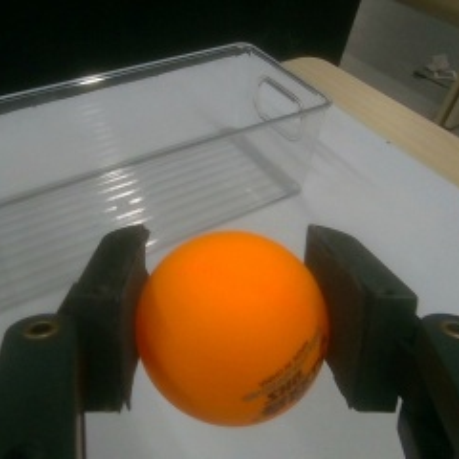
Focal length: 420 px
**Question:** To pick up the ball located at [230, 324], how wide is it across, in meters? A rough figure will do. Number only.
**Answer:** 0.04

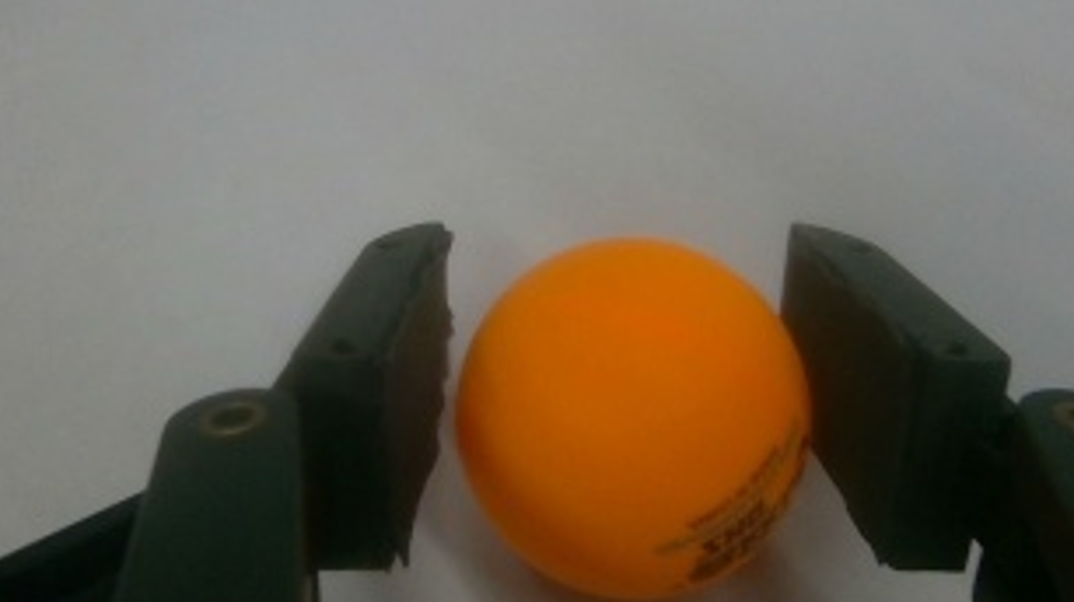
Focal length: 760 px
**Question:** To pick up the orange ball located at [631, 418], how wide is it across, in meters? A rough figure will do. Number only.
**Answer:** 0.03

